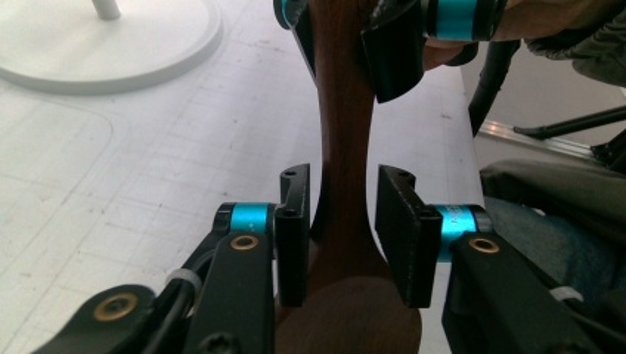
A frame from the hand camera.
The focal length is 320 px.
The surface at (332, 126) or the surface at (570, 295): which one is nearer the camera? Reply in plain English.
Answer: Looking at the surface at (332, 126) and the surface at (570, 295), the camera sits closer to the surface at (570, 295).
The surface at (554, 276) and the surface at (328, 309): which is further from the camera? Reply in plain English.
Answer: Measured from the camera, the farther of the surface at (554, 276) and the surface at (328, 309) is the surface at (554, 276).
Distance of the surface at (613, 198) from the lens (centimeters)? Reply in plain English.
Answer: From the viewpoint of this photo, the surface at (613, 198) is 28.5 centimetres away.
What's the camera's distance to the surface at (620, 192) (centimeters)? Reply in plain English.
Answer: From the viewpoint of this photo, the surface at (620, 192) is 28.3 centimetres away.
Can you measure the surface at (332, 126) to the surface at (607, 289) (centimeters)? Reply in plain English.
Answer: A straight line from the surface at (332, 126) to the surface at (607, 289) would be 32.7 centimetres long.
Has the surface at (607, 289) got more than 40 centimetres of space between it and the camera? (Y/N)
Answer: N
